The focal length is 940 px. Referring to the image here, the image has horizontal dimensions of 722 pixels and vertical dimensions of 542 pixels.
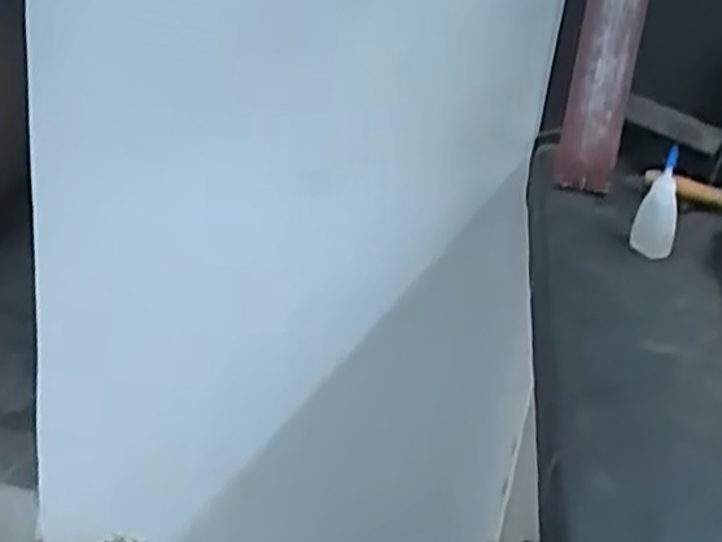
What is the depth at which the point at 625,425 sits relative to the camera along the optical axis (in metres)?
0.52

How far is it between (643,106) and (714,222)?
123 millimetres

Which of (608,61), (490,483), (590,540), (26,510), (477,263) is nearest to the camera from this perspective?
(590,540)

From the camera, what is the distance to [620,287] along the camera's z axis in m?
0.69

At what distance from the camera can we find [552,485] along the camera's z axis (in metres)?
0.49

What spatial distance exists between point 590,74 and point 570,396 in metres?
0.37

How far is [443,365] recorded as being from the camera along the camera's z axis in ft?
3.88

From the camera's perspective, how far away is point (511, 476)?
4.084 feet

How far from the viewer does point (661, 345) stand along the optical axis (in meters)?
0.61

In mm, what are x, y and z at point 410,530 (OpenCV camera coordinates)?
(69, 366, 1332)

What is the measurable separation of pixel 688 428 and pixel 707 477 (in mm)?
45

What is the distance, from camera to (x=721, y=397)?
0.54 m

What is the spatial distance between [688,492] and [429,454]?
0.82 meters

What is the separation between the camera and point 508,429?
1213 millimetres

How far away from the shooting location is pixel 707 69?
0.92 m

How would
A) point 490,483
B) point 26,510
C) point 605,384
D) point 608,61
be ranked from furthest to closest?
point 26,510 > point 490,483 > point 608,61 > point 605,384

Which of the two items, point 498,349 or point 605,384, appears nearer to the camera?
point 605,384

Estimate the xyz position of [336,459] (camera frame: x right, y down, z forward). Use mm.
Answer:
(-34, 260, 1302)

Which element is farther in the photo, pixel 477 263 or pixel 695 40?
pixel 477 263

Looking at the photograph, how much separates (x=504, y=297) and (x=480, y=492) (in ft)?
1.04

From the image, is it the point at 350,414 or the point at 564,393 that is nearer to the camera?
the point at 564,393

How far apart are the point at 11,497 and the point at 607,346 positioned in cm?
109.1

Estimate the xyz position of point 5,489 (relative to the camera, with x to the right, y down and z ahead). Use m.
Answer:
(-0.531, 0.326, 1.408)
